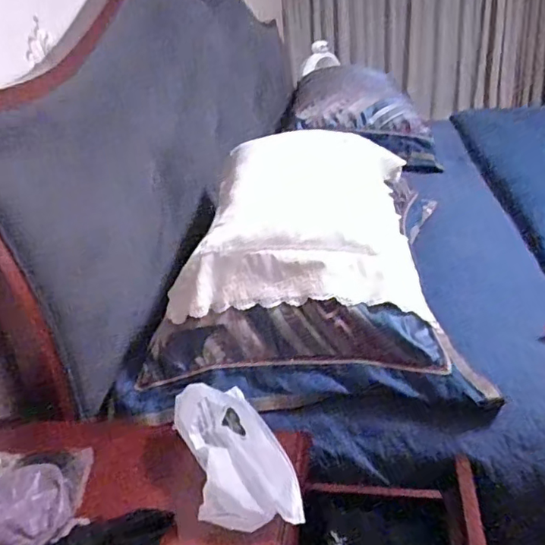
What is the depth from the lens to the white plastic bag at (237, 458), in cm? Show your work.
Edges: (204, 383), (243, 532)
Real span across the line of sight ≈ 18.1 cm
Apparent span = √((243 − 204)² + (532 − 383)²) = 154 px
Focal length ≈ 550 px
Depth = focal length × real span / apparent span = 550 × 18.1 / 154 = 64.6 cm
